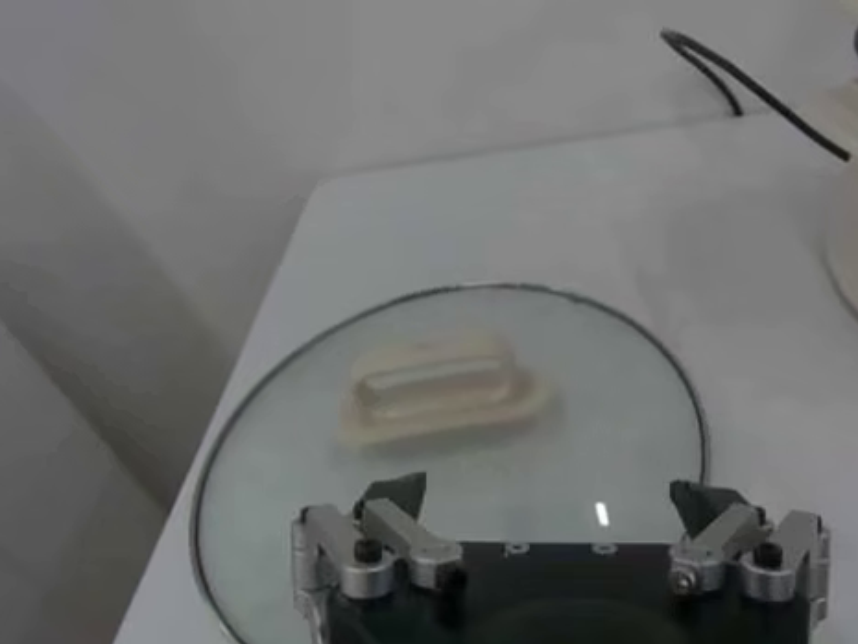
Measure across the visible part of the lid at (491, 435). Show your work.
Physical span ≈ 26.7 cm
Edges: (193, 547), (677, 367)
Span in the image = √((677 - 193)² + (547 - 367)²) = 516 px
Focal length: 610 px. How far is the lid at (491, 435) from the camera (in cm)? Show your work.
Depth = focal length · physical span / span in the image = 610 · 26.7 / 516 = 31.6 cm
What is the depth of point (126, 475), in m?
0.66
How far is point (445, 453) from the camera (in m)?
0.32
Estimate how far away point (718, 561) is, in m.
0.15
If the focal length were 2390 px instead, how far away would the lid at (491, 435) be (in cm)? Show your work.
Depth = focal length · physical span / span in the image = 2390 · 26.7 / 516 = 123.7 cm
